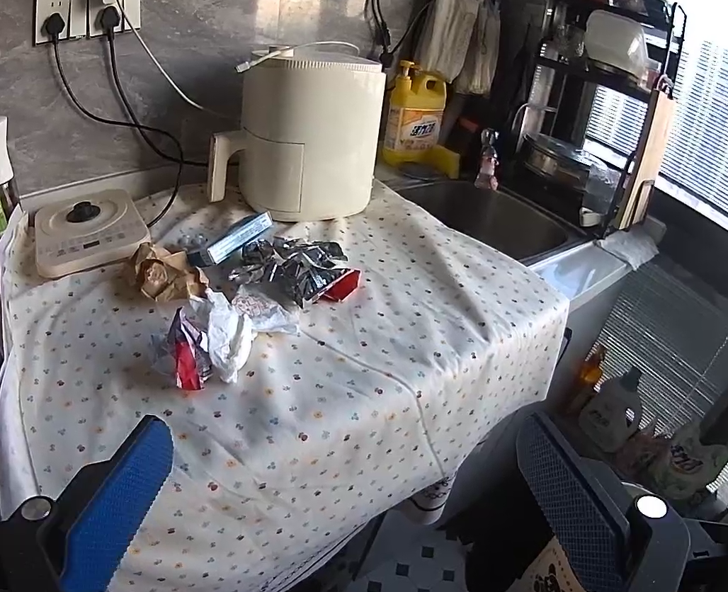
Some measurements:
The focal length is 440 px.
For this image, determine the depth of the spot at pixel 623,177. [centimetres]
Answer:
Approximately 72.3 centimetres
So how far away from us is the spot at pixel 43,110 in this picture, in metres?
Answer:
Approximately 0.510 metres
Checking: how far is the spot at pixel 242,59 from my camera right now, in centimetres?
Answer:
Approximately 68.6 centimetres
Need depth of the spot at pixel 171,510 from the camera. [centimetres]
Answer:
Approximately 28.5 centimetres
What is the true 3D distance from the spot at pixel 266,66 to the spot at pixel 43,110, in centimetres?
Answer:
Approximately 37.7 centimetres
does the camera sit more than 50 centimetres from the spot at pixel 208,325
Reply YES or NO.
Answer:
NO
